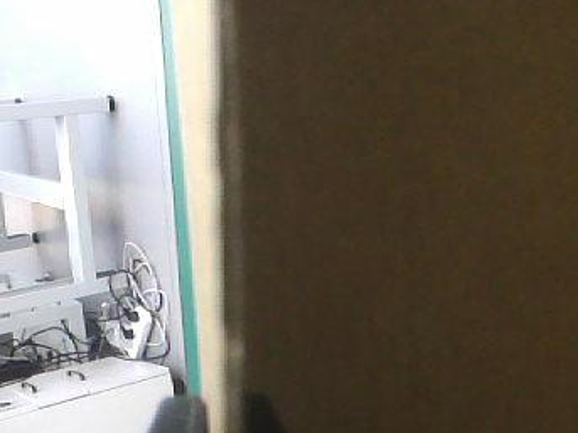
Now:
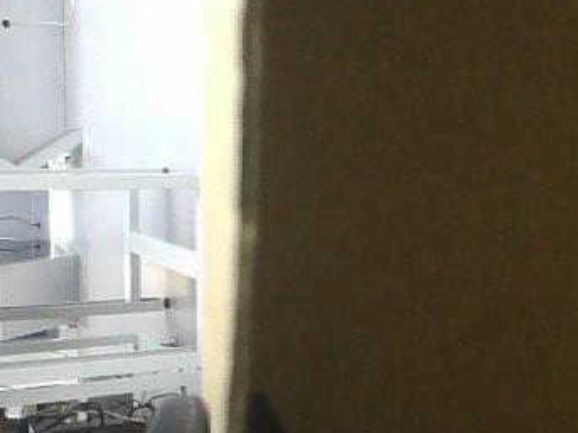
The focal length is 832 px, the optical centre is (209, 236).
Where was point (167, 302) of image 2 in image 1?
[36, 237]
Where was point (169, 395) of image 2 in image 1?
[52, 331]
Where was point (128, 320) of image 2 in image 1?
out of view
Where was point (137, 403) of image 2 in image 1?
[17, 342]
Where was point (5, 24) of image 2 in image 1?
out of view
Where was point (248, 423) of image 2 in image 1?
on the gripper
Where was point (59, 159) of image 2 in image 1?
out of view
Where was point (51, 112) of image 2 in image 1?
out of view
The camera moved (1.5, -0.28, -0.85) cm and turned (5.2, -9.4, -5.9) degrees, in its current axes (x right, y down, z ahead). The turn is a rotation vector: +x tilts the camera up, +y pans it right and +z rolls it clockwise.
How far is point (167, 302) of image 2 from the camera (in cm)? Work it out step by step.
Match in image 1: (36, 237)
Lens distortion: small
Corrected for the turn = (36, 237) rotated by (-5.2, 9.4, 5.9) degrees = (171, 301)
Parallax in x = 171 - 167 = 4 px, too small to triangulate
Depth ≈ 320.6 cm
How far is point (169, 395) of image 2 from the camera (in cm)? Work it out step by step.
Match in image 1: (52, 331)
Lens distortion: small
Corrected for the turn = (52, 331) rotated by (-5.2, 9.4, 5.9) degrees = (176, 396)
Parallax in x = 176 - 169 = 7 px, too small to triangulate
Depth ≈ 273.3 cm
